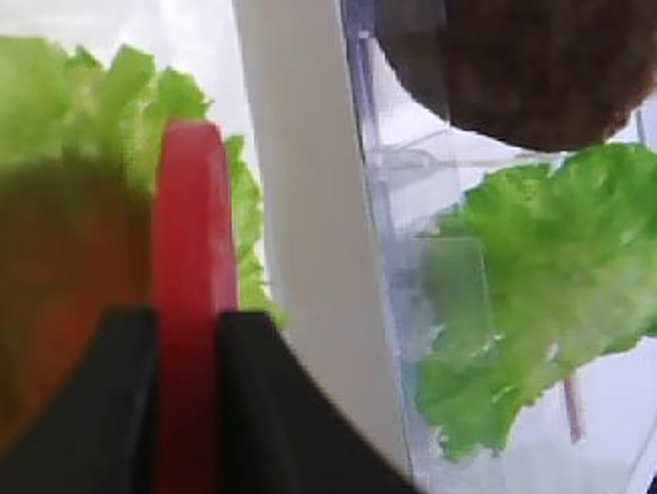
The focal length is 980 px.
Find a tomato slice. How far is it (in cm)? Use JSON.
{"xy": [194, 261], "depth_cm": 11.4}
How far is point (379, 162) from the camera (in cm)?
30.6
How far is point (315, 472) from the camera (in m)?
0.08
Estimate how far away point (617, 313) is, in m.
0.30
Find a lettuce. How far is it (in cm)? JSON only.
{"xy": [623, 240], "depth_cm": 29.7}
